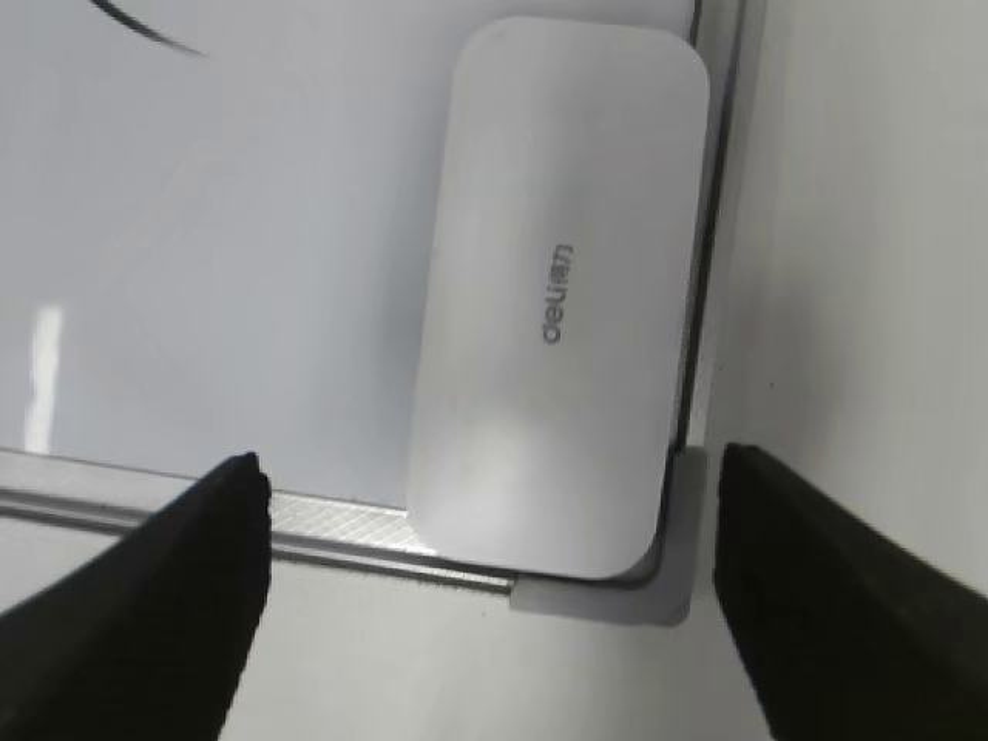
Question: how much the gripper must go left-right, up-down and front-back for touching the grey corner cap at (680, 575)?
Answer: 5.1 centimetres to the right, 6.7 centimetres down and 5.7 centimetres forward, relative to the hand.

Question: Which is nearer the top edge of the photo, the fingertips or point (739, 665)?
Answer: The fingertips are closer to the top edge than point (739, 665).

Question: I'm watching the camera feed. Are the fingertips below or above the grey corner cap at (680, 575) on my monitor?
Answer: The fingertips appear above the grey corner cap at (680, 575) in the picture.

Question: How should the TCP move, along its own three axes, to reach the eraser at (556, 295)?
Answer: 1.8 centimetres to the right, 0.5 centimetres up and 7.8 centimetres forward from the fingertips.

